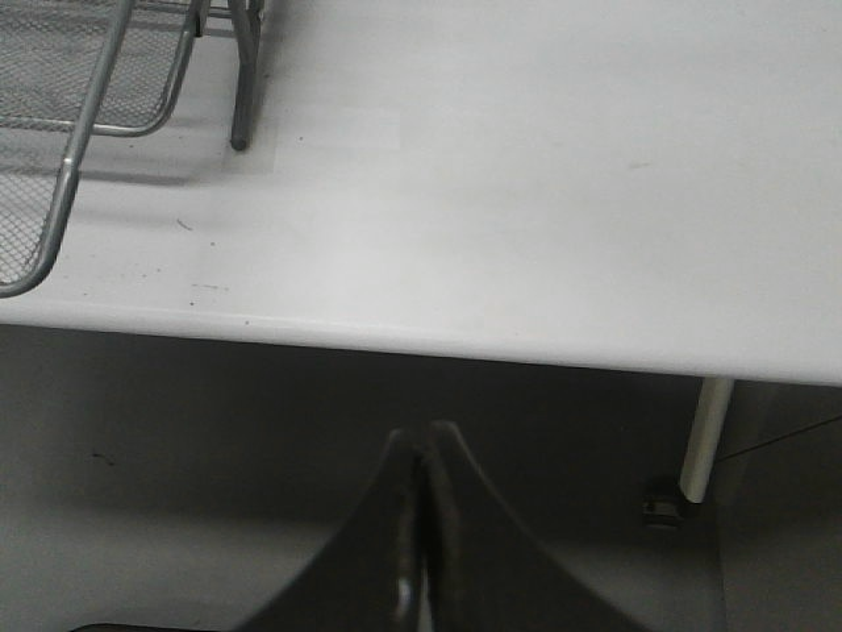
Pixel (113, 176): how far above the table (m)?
It's 0.000 m up.

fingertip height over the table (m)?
The drop is 0.213 m.

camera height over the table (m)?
It's 0.333 m up.

